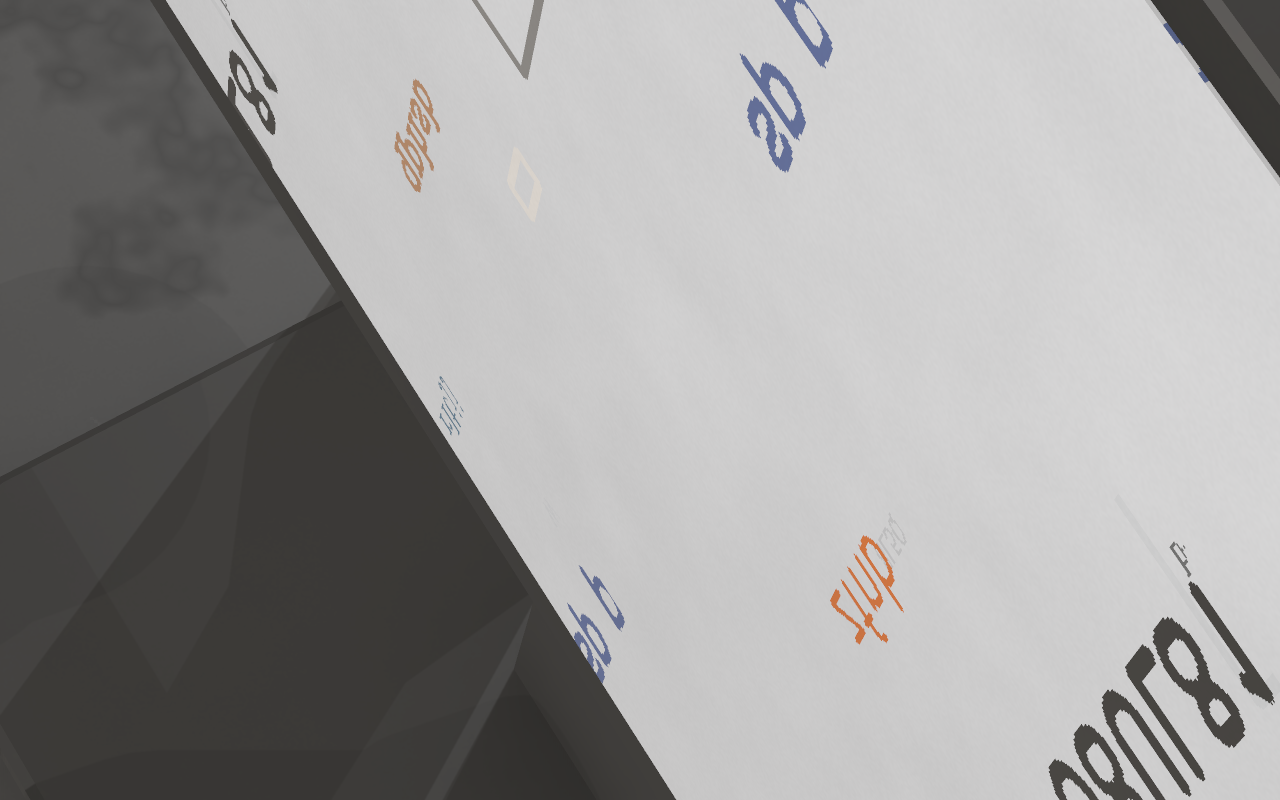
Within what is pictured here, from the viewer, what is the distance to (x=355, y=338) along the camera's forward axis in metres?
0.736

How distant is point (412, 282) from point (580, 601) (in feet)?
0.193

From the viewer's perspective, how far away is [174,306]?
744 mm

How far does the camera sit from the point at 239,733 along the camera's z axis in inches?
27.65

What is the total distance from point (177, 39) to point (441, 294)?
101 millimetres

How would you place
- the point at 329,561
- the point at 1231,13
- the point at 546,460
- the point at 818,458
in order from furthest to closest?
the point at 329,561 → the point at 546,460 → the point at 818,458 → the point at 1231,13

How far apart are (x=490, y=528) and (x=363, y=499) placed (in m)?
0.085

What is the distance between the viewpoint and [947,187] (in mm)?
407

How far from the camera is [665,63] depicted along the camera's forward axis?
46.4 centimetres

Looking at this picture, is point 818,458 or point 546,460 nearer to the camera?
point 818,458

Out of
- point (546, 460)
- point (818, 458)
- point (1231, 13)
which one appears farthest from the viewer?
point (546, 460)

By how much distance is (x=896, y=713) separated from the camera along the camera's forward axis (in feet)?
1.651

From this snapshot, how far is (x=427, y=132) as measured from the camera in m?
0.564

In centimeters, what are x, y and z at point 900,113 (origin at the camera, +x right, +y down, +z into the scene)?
(2.8, -3.1, 40.9)

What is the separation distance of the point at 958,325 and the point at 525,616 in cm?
30.5

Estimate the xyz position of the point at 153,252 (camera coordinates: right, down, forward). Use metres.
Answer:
(-0.097, -0.029, 0.748)

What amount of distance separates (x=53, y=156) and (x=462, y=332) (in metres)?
0.183

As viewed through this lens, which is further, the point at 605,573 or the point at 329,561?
the point at 329,561

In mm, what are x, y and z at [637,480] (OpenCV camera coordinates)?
(0, 12, 555)

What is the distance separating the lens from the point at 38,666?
2.305ft

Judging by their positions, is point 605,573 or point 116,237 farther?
point 116,237

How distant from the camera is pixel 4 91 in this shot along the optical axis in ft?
2.486

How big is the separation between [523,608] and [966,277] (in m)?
0.314
